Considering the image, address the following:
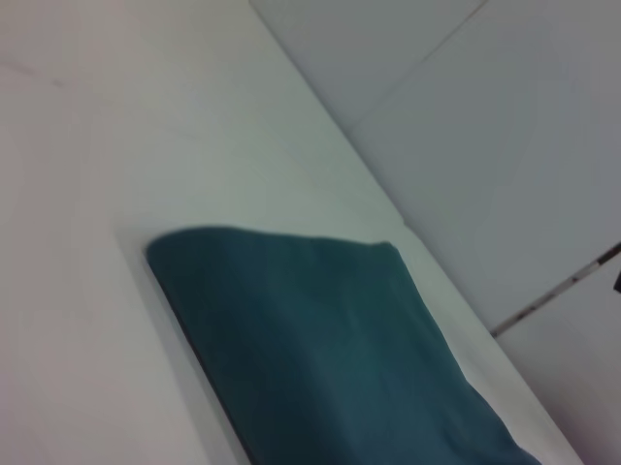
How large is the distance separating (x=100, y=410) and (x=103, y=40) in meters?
0.335

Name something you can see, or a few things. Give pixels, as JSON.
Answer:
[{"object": "blue shirt", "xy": [320, 339]}]

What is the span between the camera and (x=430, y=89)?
873 mm

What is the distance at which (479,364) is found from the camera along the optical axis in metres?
0.648

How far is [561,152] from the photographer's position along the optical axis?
0.770 metres

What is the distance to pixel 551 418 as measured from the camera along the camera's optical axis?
2.454 feet

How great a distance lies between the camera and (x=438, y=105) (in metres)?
0.864

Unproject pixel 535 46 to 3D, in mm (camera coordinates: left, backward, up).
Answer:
(-309, -798, 254)

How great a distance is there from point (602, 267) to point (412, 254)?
0.230 meters

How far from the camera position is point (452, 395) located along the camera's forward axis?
1.387 ft

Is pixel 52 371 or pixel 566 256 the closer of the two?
pixel 52 371

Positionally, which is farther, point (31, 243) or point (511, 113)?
point (511, 113)

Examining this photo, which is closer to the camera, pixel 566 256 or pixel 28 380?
pixel 28 380

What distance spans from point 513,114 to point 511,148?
4.6cm

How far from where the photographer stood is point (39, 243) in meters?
0.258

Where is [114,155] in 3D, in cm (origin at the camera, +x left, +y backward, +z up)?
(11.4, -35.8, 4.9)

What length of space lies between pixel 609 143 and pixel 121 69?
23.34 inches

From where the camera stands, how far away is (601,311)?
73.1cm
